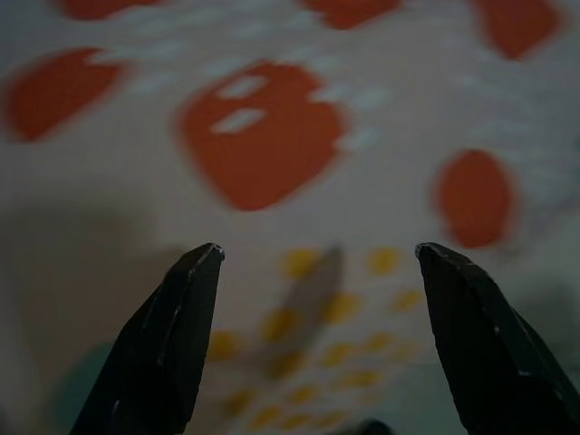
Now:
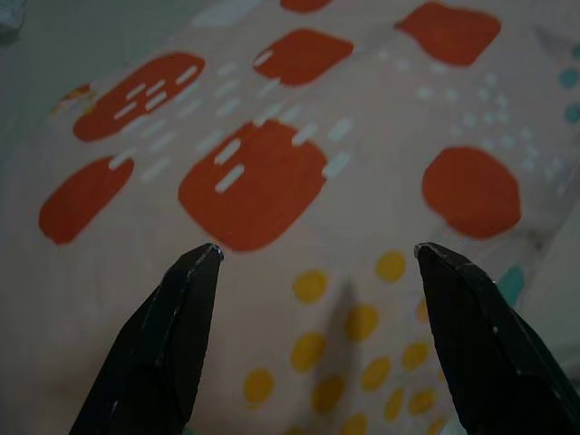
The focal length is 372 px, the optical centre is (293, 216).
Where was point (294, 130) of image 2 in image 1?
[317, 85]
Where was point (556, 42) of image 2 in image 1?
out of view
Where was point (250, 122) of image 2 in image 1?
[268, 62]
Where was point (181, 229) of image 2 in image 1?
[170, 165]
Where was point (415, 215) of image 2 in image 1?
[417, 213]
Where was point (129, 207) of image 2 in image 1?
[111, 120]
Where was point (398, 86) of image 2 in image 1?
[438, 64]
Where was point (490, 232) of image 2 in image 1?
[477, 244]
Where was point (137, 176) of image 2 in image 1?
[126, 85]
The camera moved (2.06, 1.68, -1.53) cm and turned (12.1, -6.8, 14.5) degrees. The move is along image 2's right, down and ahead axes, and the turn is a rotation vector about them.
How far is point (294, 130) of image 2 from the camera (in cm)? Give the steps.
In image 1: (317, 85)
Lens distortion: small
With the camera's turn undone = (317, 85) rotated by (-12.1, 6.8, -14.5) degrees = (336, 160)
Disparity in x = 336 − 294 = 42 px
Pixels from centre = 336 − 293 = 43 px
Depth = (focal length × move right − pixels from centre × move ahead) / disparity = (372 × 2.06 − 43 × (-1.53)) / 42 = (766.32 − (-65.79)) / 42 = 832.11 / 42 = 19.8 cm
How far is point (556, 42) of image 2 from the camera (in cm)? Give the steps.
In image 1: out of view, so can't triangulate
Depth by eye ≈ 23.6 cm
